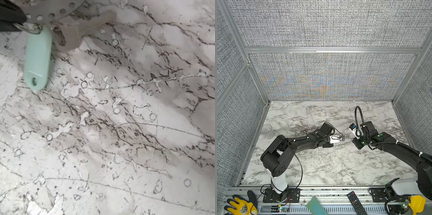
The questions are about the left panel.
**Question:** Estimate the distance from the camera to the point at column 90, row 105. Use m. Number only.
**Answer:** 0.188

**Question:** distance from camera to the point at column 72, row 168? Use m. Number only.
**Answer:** 0.184

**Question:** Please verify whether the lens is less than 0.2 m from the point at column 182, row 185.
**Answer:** yes

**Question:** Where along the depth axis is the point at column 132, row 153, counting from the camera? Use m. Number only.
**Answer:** 0.176

